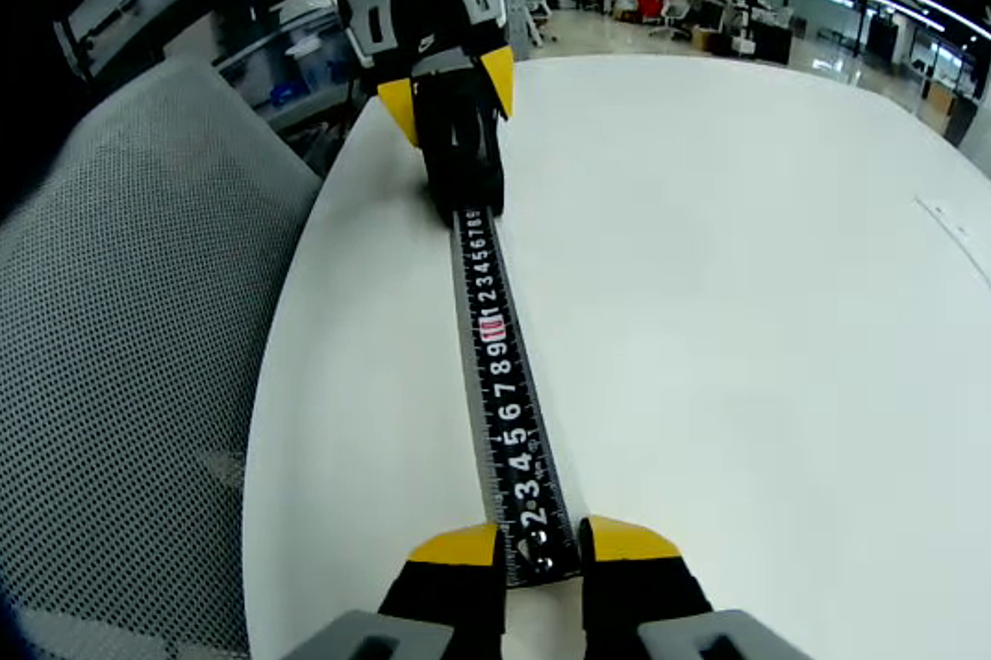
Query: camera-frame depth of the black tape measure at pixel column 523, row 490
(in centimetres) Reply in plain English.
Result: Measured from the camera, the black tape measure at pixel column 523, row 490 is 12.1 centimetres away.
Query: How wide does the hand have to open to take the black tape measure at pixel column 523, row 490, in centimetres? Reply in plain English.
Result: The black tape measure at pixel column 523, row 490 is roughly 2.5 centimetres across.
